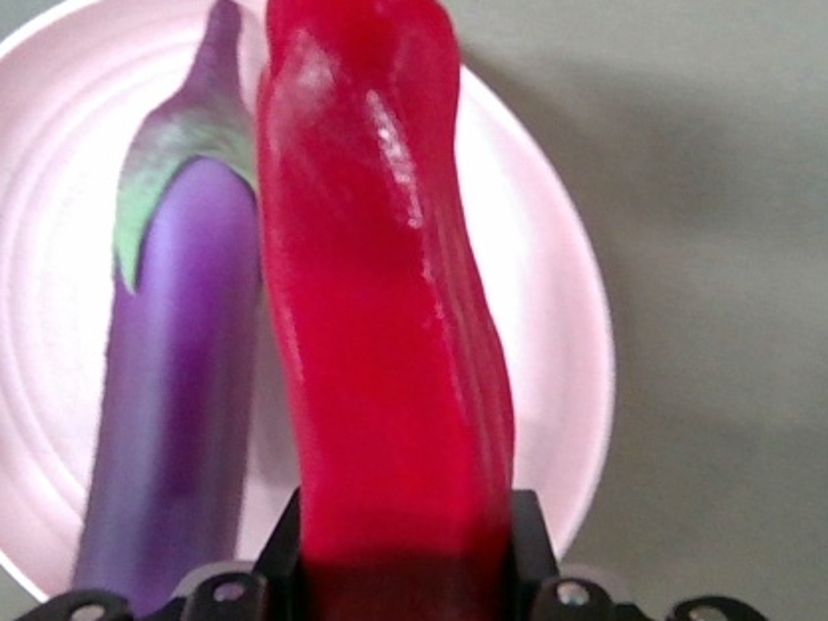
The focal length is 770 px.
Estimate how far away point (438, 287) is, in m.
0.10
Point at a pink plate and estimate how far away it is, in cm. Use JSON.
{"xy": [4, 225], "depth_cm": 22.0}
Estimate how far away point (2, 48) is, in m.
0.19
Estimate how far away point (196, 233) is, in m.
0.18
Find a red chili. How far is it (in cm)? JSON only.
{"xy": [399, 385], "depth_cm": 10.6}
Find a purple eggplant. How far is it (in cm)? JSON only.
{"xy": [168, 480], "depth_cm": 18.1}
